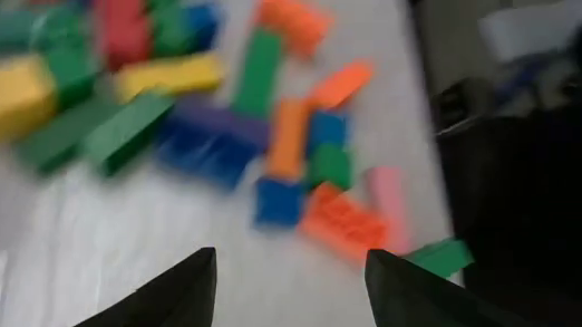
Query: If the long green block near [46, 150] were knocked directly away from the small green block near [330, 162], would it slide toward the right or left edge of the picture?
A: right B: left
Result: B
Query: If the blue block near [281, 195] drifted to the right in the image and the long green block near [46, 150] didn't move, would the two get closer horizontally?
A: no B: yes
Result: A
